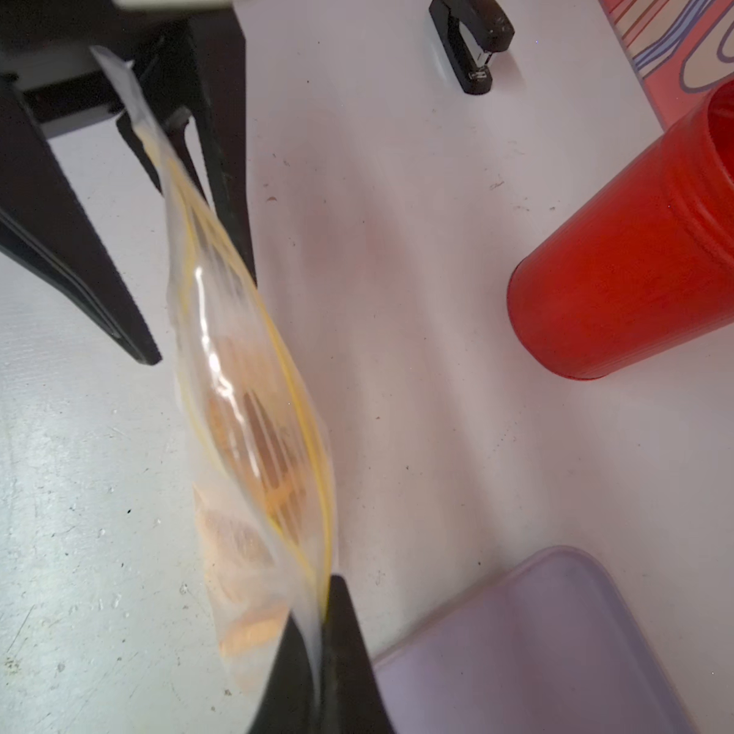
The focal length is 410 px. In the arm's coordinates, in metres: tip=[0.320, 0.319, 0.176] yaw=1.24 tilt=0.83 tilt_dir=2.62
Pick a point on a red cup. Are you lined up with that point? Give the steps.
Red cup: pixel (609, 281)
Where the gripper would land if it went straight down: (275, 554)
Error right in the picture ≈ 0.182 m
Error up in the picture ≈ 0.144 m
Picture right, in the arm's axes = (cos(yaw), sin(yaw)) = (cos(1.24), sin(1.24)) = (0.325, 0.946)
Picture up, in the arm's axes = (-sin(yaw), cos(yaw)) = (-0.946, 0.325)
Move = error right * picture right + error up * picture up = 0.182 * (0.325, 0.946) + 0.144 * (-0.946, 0.325) = (-0.077, 0.219) m
New position = tip + move = (0.320, 0.319) + (-0.077, 0.219) = (0.243, 0.538) m
Distance to move = sqrt((-0.077)^2 + 0.219^2) = 0.232 m
Lined up (within 0.02 m)? 0.232 >= 0.02, so no
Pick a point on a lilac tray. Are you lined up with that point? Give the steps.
Lilac tray: pixel (536, 659)
Where the gripper would land if it went straight down: (275, 554)
Error right in the picture ≈ 0.166 m
Error up in the picture ≈ -0.057 m
Picture right, in the arm's axes = (cos(yaw), sin(yaw)) = (cos(1.24), sin(1.24)) = (0.325, 0.946)
Picture up, in the arm's axes = (-sin(yaw), cos(yaw)) = (-0.946, 0.325)
Move = error right * picture right + error up * picture up = 0.166 * (0.325, 0.946) + (-0.057) * (-0.946, 0.325) = (0.108, 0.139) m
New position = tip + move = (0.320, 0.319) + (0.108, 0.139) = (0.428, 0.458) m
Distance to move = sqrt(0.108^2 + 0.139^2) = 0.176 m
Lined up (within 0.02 m)? 0.176 >= 0.02, so no
